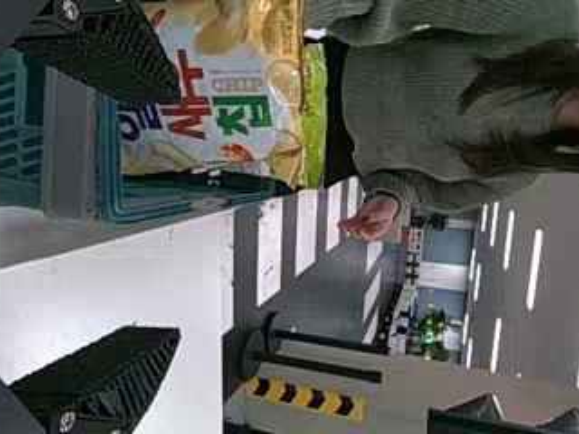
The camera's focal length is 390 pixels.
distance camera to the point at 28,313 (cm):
41.6
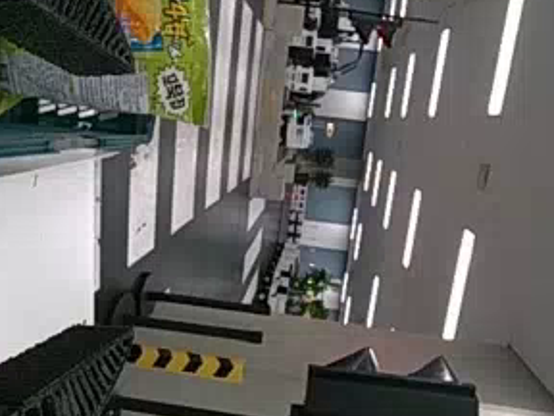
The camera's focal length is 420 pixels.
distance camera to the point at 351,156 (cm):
1502.9
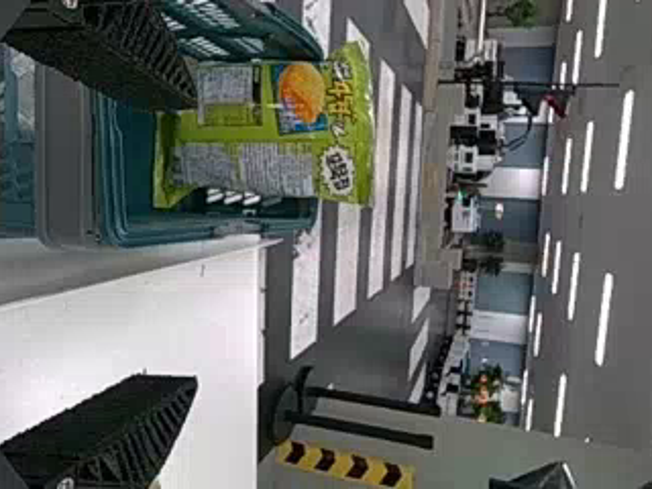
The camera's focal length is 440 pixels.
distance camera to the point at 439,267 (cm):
667.4
